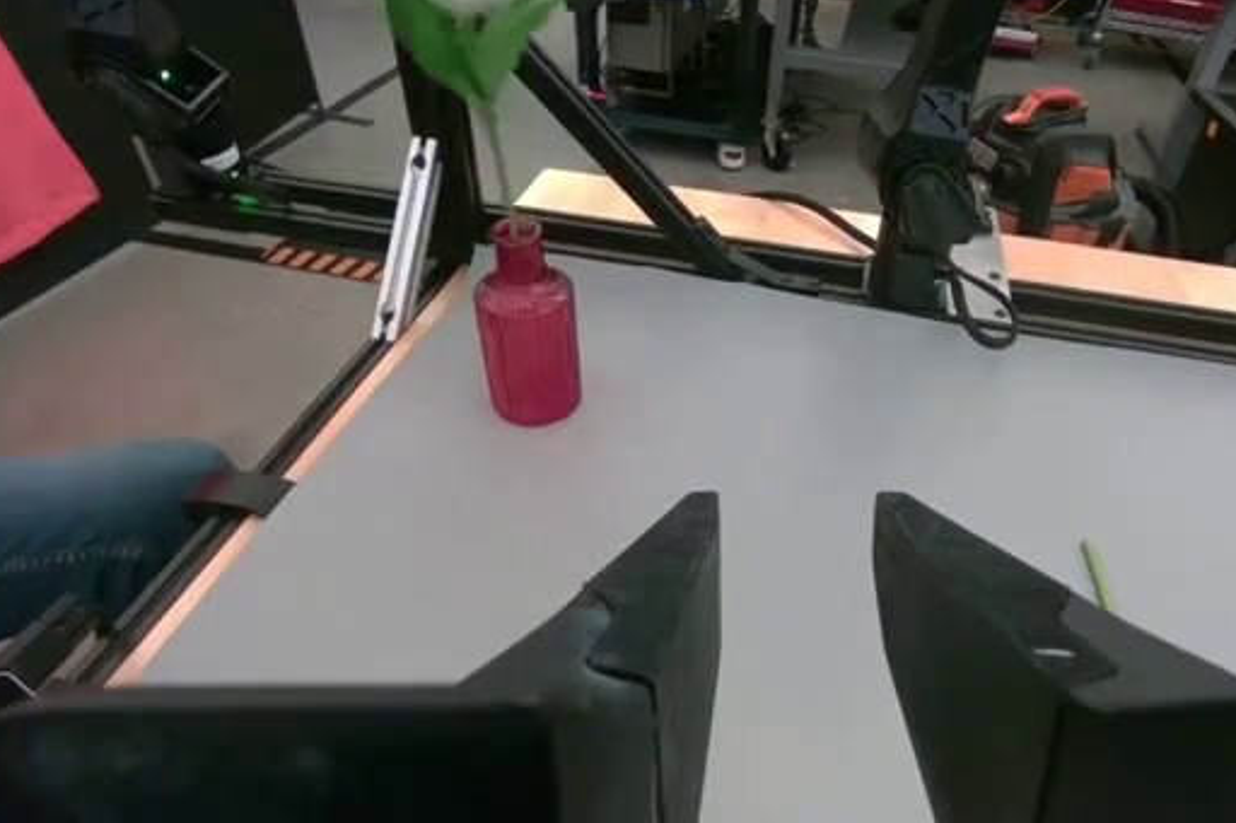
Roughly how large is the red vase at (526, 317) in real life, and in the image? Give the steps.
Actual size ≈ 12.6 cm
Edge pixels: (518, 221), (535, 423)
Size in pixels = √((535 − 518)² + (423 − 221)²) = 203 px
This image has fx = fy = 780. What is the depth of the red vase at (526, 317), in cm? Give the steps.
Depth = focal length × actual size / size in pixels = 780 × 12.6 / 203 = 48.4 cm
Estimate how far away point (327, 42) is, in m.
3.320
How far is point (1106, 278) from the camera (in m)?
0.675
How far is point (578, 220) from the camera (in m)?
0.665
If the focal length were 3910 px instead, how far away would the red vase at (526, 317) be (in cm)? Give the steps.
Depth = focal length × actual size / size in pixels = 3910 × 12.6 / 203 = 242.7 cm
